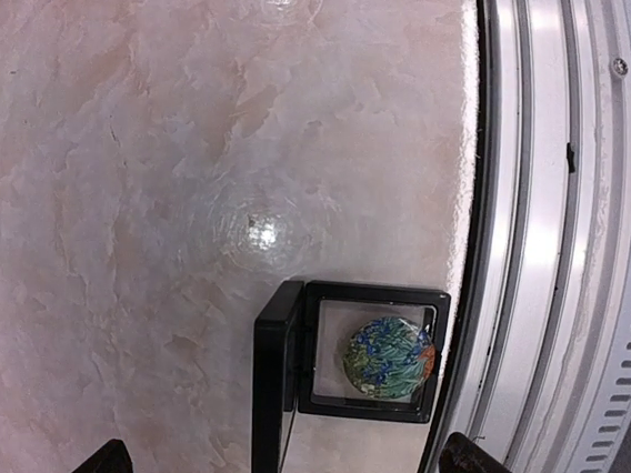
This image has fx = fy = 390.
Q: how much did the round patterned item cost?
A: Can't tell from the photo.
Q: How far must I translate sideways so my jaws align with the blue-green brooch near (387,358)? Roughly is fine.
A: The left/right displacement of the blue-green brooch near (387,358) relative to the tool tip is 5 cm right.
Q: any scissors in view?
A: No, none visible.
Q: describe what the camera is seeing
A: An open black-framed square case with a round, floral-patterned item in it sits on a pinkish marbled surface, next to ribbed silver metal strips.
